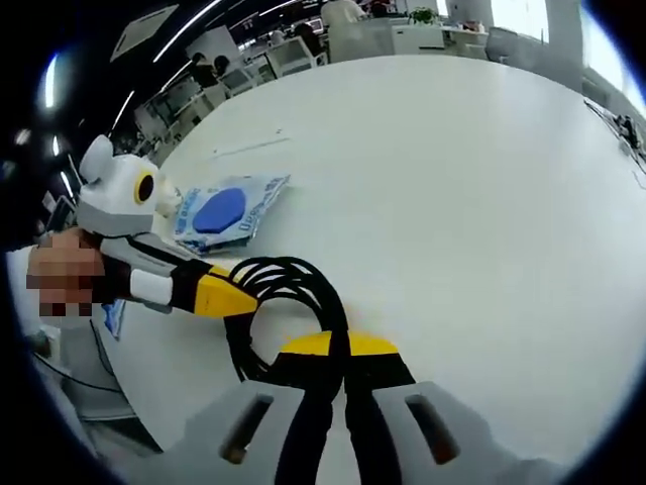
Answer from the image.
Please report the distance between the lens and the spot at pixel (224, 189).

The spot at pixel (224, 189) sits about 29.2 cm away.

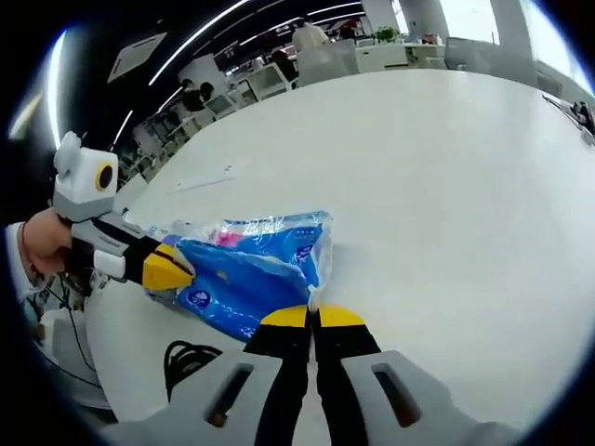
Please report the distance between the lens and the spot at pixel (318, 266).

The spot at pixel (318, 266) sits about 12.8 cm away.

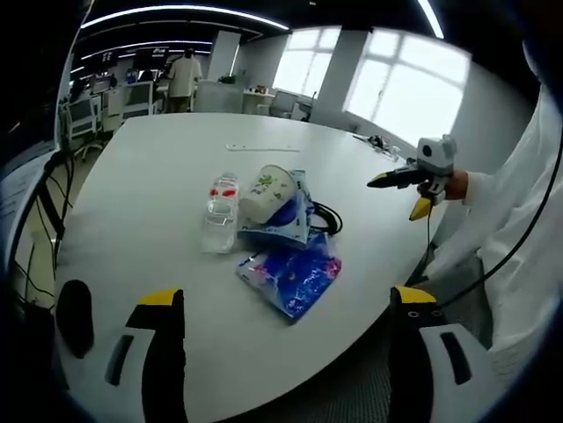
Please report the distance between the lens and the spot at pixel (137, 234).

The spot at pixel (137, 234) sits about 22.2 cm away.

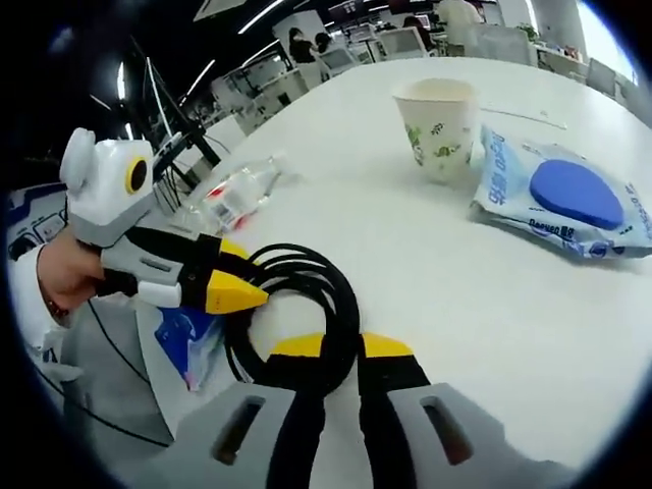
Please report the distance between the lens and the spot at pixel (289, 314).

The spot at pixel (289, 314) sits about 15.2 cm away.

